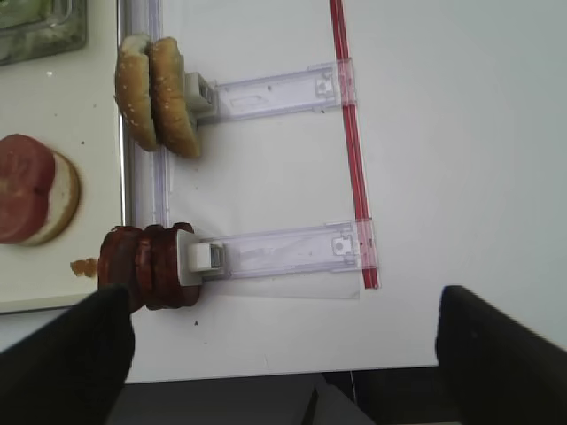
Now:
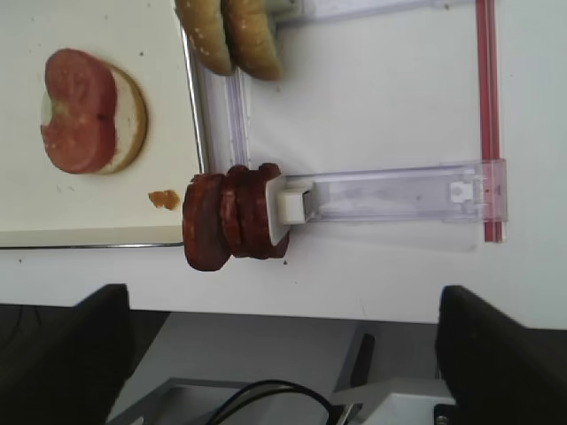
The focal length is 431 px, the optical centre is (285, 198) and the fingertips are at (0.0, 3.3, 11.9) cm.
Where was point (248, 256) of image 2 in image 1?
[160, 308]
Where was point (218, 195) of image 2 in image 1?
[135, 243]
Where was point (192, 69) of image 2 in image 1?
[124, 145]
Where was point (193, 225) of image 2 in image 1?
[108, 262]
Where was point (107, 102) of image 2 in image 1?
[45, 178]
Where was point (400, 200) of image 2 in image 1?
[296, 256]
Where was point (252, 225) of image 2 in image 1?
[164, 269]
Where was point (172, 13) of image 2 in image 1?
[113, 109]
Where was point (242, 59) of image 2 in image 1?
[165, 133]
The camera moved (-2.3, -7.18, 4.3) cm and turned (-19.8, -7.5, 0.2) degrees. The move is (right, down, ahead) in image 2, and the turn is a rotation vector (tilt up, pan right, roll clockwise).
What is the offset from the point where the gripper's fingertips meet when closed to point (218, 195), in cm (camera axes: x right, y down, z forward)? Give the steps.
Same point in image 1: (135, 243)
Lens distortion: small
Corrected for the turn = (135, 243) rotated by (19.8, 7.5, -0.2) degrees = (193, 93)
Parallax in y = 93 - 195 = -102 px
Pixels from centre = 93 - 198 = -105 px
Depth = (focal length * move down - pixels from centre * move ahead) / parallax = (431 * (-7.18) - (-105) * 4.3) / (-102) = (-3094.58 - (-451.5)) / (-102) = -2643.08 / (-102) = 25.9 cm
Right of the camera = (x - centre x) * depth / focal length = (218 - 285) * 25.9 / 431 = -4.0 cm
Down from the camera = (y - centre y) * depth / focal length = (195 - 198) * 25.9 / 431 = -0.2 cm
Offset = (right, down, depth) - fingertips = (-4.0, -0.2, 25.9) - (0.0, 3.3, 11.9) = (-4.0, -3.5, 14.0) cm
If I closed now, would that point be between the fingertips? no
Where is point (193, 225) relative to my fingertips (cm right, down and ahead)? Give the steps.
Same point in image 1: (108, 262)
Lens distortion: small
Corrected for the turn = (108, 262) rotated by (19.8, 7.5, -0.2) degrees = (170, 112)
Parallax in y = 112 - 225 = -113 px
Pixels from centre = 112 - 198 = -86 px
Depth = (focal length * move down - pixels from centre * move ahead) / parallax = (431 * (-7.18) - (-86) * 4.3) / (-113) = (-3094.58 - (-369.8)) / (-113) = -2724.78 / (-113) = 24.1 cm
Right of the camera = (x - centre x) * depth / focal length = (193 - 285) * 24.1 / 431 = -5.1 cm
Down from the camera = (y - centre y) * depth / focal length = (225 - 198) * 24.1 / 431 = 1.5 cm
Offset = (right, down, depth) - fingertips = (-5.1, 1.5, 24.1) - (0.0, 3.3, 11.9) = (-5.1, -1.8, 12.2) cm
If I closed now, would that point be between the fingertips? no
